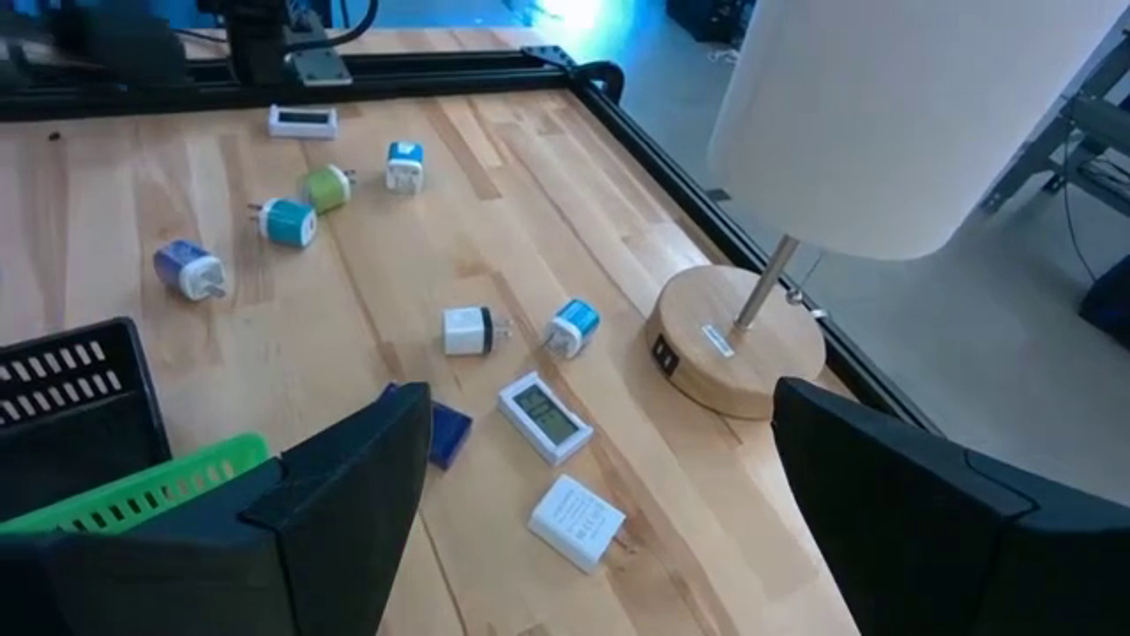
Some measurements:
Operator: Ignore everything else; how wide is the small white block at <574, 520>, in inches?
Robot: 1.8
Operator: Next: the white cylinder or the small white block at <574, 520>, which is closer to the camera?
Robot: white cylinder
